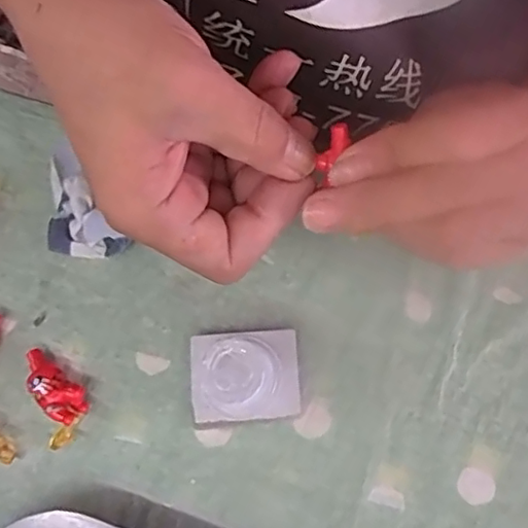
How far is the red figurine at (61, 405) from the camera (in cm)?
28.7
